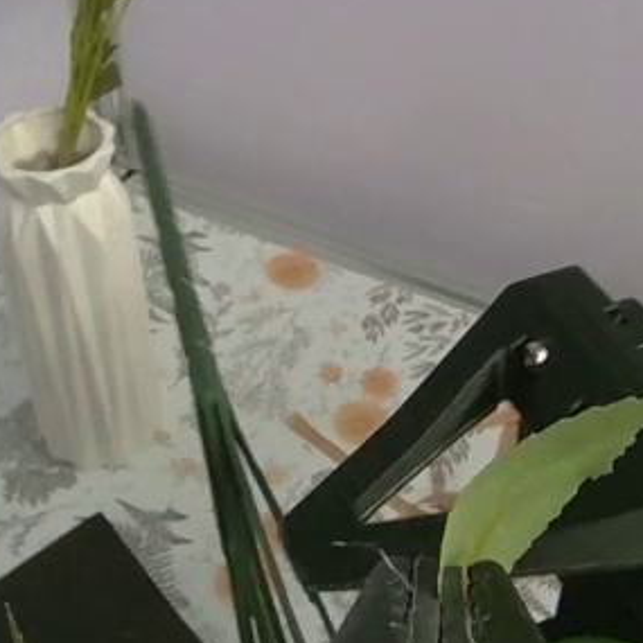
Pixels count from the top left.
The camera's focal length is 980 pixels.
Q: If the green leaf at (522, 490) is handed over to where the vase at (64, 208) sits, which way does it travel in the image, right or left?
A: left
Q: Sliding the vase at (64, 208) straight sideways in the image until it meets the green leaf at (522, 490), which direction would it travel: left or right?
A: right
